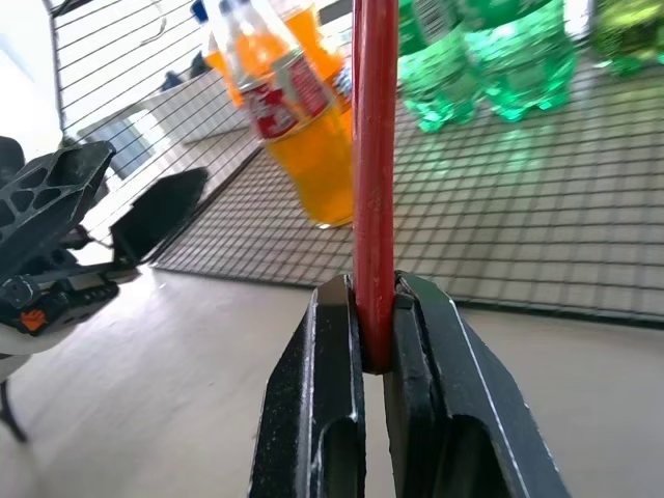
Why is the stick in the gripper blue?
The stick held in the gripper is red, not blue.

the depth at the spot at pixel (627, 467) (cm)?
12.3

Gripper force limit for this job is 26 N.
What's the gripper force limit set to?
The gripper force limit is 26 N.

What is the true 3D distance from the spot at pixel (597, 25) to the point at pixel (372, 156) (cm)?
26.1

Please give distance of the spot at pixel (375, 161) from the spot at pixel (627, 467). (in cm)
12.5

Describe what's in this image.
Black gripper jaws hold a red stick in front of a dark wire mesh rack with orange and green plastic bottles, with another black gripper off to the left.

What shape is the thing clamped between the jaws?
It's a long, thin, straight rod.

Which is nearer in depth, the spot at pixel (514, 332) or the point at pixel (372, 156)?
point at pixel (372, 156)

